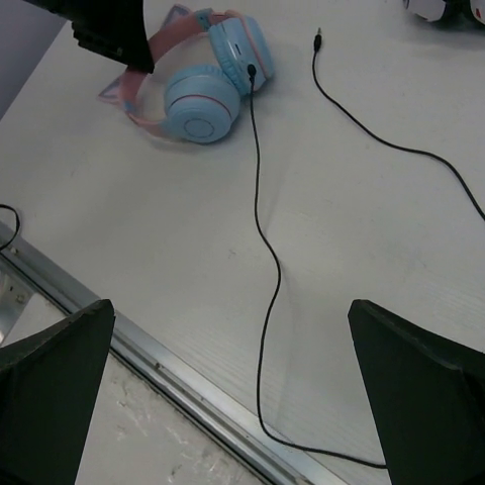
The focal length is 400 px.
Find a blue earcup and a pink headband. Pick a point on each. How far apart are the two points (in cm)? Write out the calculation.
Blue earcup: at (200, 98), depth: about 40.5 cm
Pink headband: at (195, 24), depth: about 51.7 cm
Difference across the image: about 14.0 cm
Depth difference = 51.7 - 40.5 = 11.2 cm
Total distance = sqrt(difference across the image^2 + depth difference^2) = sqrt(14.0^2 + 11.2^2) = 17.9 cm
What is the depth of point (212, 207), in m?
0.435
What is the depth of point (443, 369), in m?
0.084
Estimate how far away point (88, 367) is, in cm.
12.4
